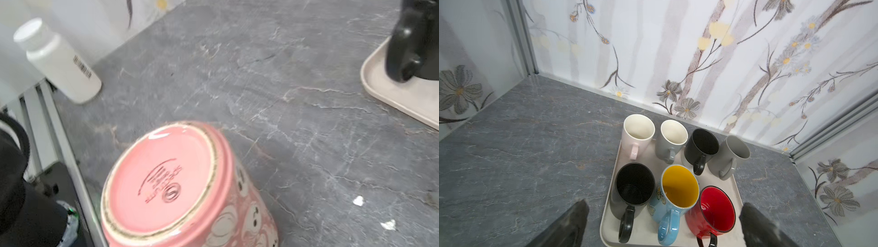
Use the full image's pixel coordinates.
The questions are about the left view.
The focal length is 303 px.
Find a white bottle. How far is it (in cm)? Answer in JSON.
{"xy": [59, 60], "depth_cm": 40.8}
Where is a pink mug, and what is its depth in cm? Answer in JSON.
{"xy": [191, 213], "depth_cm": 15.8}
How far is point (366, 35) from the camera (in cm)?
37.2
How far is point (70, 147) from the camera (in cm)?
41.4
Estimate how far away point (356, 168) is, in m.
0.277
